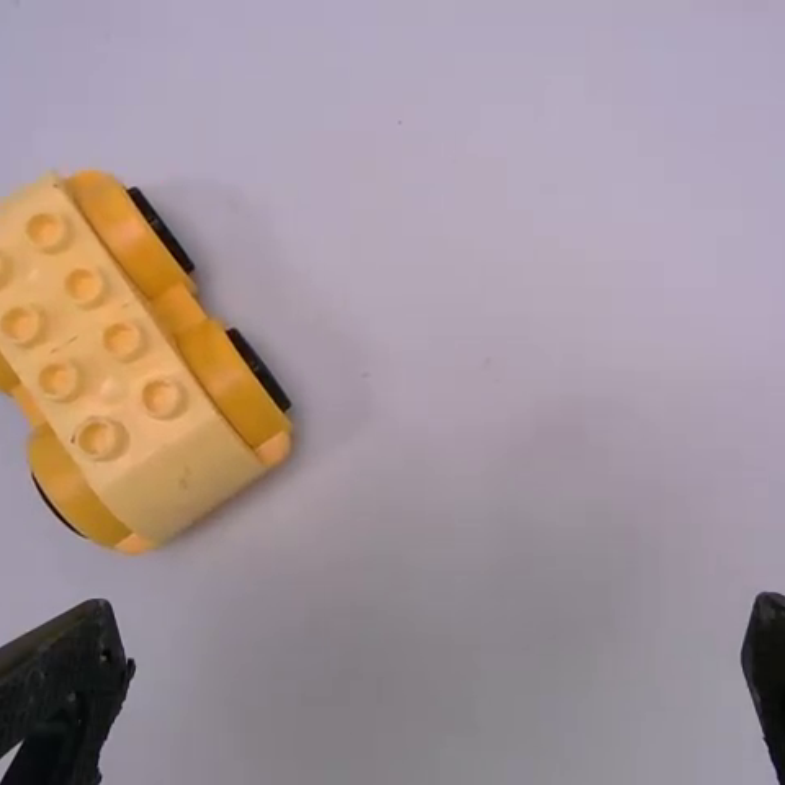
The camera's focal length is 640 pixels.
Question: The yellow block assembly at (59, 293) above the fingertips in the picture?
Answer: yes

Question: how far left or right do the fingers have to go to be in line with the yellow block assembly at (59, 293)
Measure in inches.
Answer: left by 3.4 inches

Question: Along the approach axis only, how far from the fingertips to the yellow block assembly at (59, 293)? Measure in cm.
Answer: 7.0 centimetres

